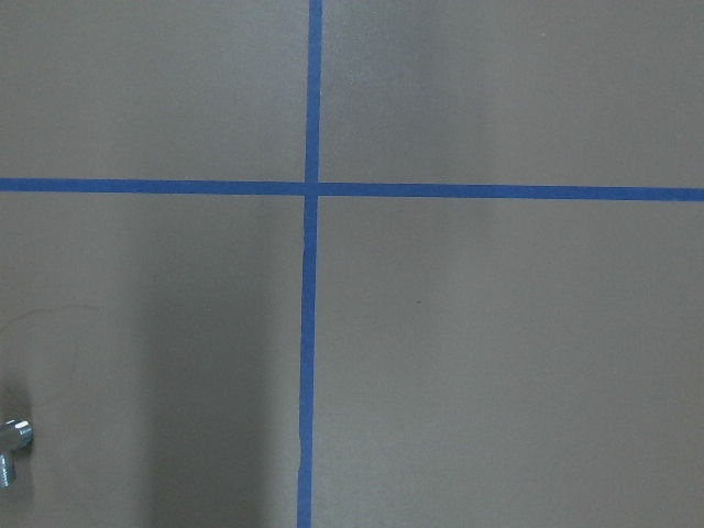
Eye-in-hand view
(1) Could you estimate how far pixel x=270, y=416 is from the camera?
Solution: The distance from the camera to pixel x=270, y=416 is 0.371 meters.
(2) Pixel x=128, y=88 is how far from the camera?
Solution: As far as I can tell, pixel x=128, y=88 is 0.384 meters from the camera.
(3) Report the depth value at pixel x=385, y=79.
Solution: From the viewpoint of this photo, pixel x=385, y=79 is 0.388 meters away.
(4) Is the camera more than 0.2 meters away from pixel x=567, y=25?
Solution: Yes
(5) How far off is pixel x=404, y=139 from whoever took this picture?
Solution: The range from the camera to pixel x=404, y=139 is 0.385 meters.
